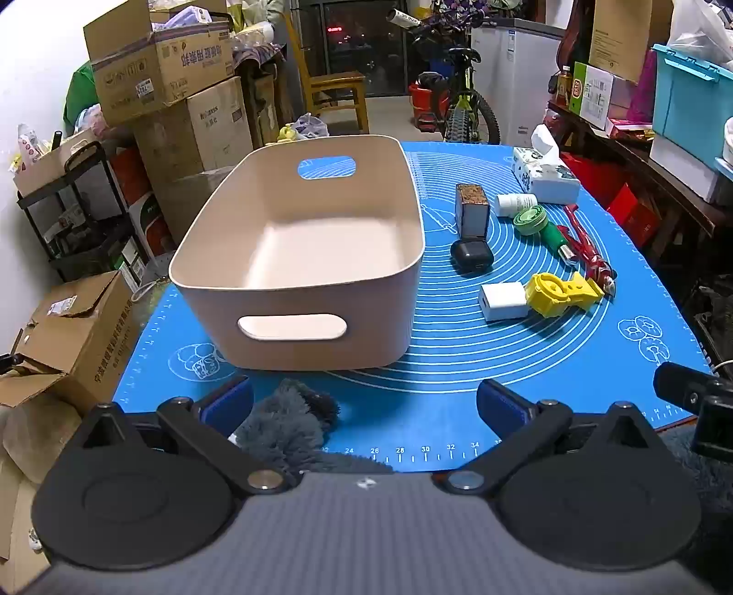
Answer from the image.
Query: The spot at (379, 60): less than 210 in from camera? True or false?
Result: True.
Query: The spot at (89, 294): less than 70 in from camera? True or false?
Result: True.
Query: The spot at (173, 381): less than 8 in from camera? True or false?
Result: False.
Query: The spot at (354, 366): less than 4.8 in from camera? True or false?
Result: False.
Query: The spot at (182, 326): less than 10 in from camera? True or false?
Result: False.
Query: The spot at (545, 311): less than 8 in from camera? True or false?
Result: False.
